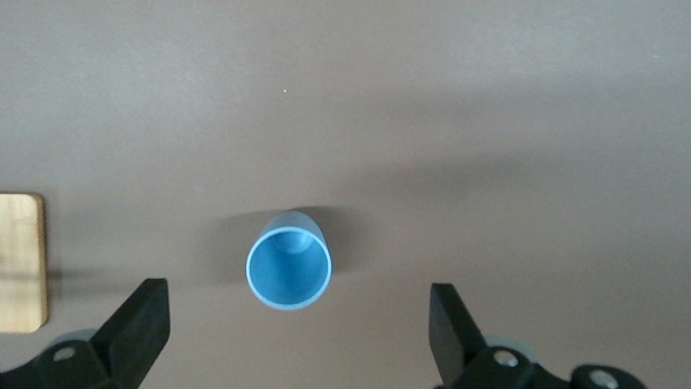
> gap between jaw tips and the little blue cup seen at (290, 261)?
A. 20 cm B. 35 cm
B.
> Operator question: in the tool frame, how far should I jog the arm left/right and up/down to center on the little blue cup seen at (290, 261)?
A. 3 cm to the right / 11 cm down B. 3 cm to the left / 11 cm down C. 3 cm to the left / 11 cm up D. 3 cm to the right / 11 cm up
B.
